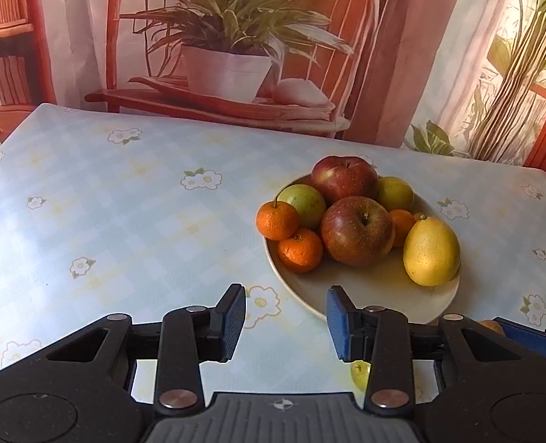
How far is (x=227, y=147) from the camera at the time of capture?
1.450 ft

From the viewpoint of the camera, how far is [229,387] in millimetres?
249

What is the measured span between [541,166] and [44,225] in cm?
88.5

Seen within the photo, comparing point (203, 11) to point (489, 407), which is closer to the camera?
point (489, 407)

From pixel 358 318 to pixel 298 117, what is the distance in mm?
512

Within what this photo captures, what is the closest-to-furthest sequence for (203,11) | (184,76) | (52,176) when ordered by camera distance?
(52,176)
(203,11)
(184,76)

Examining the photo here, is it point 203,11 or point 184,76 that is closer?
point 203,11

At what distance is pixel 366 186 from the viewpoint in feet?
1.100

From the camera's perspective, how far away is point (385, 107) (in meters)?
0.574

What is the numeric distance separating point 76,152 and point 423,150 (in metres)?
0.587

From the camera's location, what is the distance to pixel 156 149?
425mm

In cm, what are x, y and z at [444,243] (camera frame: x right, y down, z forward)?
(15.2, 2.1, 29.4)

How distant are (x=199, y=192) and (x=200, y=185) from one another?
0.039ft

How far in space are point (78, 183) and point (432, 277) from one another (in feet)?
1.256

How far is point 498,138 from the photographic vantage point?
59.2 centimetres

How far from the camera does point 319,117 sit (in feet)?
1.913

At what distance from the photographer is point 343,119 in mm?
587

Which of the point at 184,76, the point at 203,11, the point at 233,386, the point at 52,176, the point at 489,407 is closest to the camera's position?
the point at 489,407

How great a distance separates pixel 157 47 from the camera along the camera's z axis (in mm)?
498

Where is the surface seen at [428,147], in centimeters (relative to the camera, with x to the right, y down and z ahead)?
(29.7, -13.9, 63.2)

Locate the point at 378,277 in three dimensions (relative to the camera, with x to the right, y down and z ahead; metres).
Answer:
(0.099, 0.054, 0.328)

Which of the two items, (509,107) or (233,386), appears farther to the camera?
(509,107)

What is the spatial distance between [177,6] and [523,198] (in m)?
0.599
